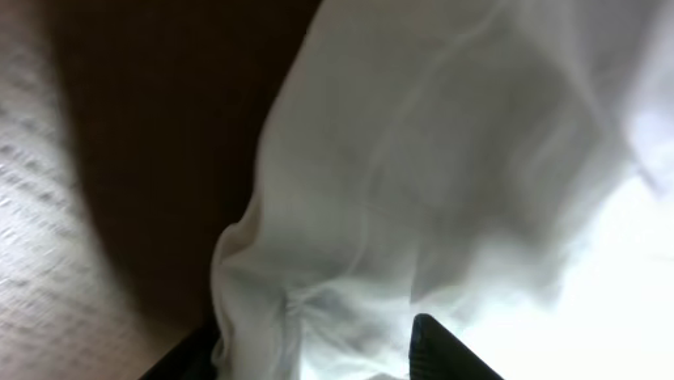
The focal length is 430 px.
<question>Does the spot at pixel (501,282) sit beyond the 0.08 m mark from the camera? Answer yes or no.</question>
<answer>Yes.</answer>
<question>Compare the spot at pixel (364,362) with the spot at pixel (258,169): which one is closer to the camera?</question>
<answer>The spot at pixel (258,169).</answer>
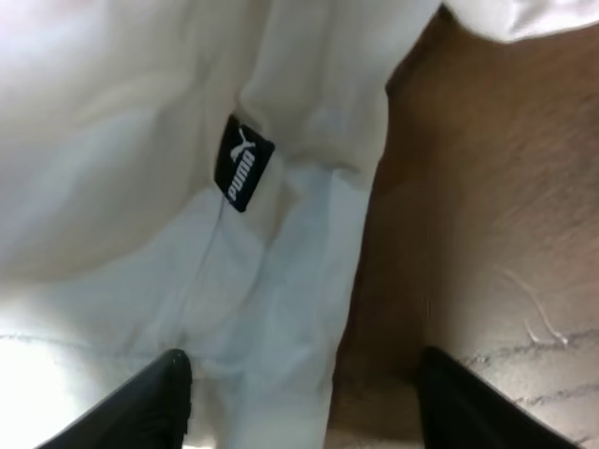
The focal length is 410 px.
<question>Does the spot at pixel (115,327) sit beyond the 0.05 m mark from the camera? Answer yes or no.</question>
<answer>Yes.</answer>
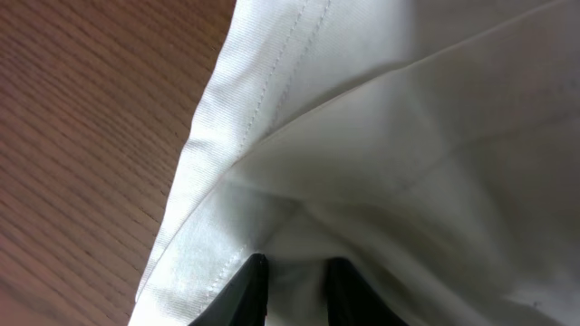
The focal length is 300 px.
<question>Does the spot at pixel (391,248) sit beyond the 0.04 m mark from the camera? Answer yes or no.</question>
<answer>Yes.</answer>
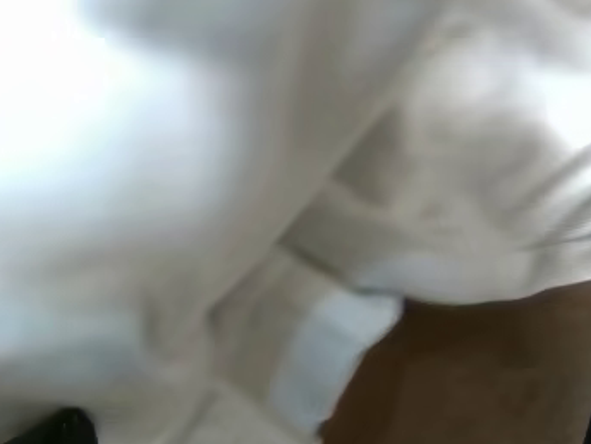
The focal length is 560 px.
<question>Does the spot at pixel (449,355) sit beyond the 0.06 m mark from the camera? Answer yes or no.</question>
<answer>Yes.</answer>
